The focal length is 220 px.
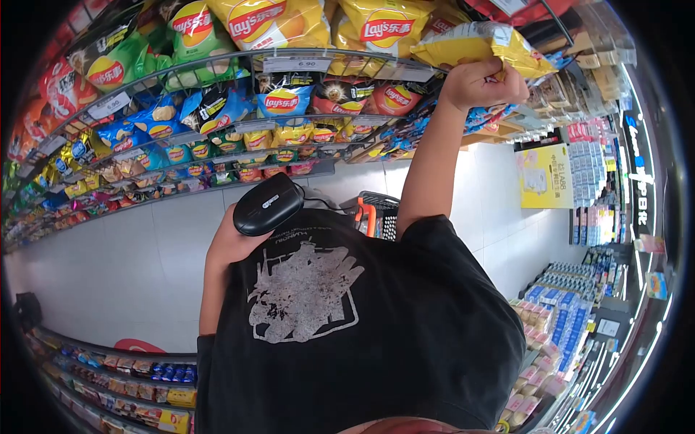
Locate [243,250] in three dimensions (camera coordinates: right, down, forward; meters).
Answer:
(-0.149, 0.054, 0.316)

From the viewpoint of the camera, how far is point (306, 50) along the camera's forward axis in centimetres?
25.1

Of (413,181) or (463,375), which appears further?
(413,181)

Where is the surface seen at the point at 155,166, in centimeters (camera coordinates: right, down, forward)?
(-66.2, -17.7, 57.7)

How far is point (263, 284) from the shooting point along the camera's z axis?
0.976 feet

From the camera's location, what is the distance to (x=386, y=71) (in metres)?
0.33

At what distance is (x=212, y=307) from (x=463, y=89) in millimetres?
533

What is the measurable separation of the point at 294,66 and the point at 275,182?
0.18 metres

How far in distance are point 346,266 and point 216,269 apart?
0.698ft

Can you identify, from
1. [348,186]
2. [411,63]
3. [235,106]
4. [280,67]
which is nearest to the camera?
[280,67]

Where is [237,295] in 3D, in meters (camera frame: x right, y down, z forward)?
(-0.160, 0.125, 0.306)

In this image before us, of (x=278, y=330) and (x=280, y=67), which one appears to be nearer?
(x=278, y=330)

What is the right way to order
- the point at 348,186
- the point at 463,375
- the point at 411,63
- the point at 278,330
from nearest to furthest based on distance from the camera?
the point at 463,375 → the point at 278,330 → the point at 411,63 → the point at 348,186

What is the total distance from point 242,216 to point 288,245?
11.1 cm

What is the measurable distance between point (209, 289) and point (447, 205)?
17.78 inches

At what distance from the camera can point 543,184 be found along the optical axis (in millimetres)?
2191

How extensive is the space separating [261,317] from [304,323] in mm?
56

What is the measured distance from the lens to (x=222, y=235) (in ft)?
1.05

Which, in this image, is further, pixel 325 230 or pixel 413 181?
pixel 325 230

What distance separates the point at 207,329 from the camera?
1.079 ft

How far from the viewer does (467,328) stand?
0.18 m

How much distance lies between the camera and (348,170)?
61.20 inches

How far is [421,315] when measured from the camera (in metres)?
0.20
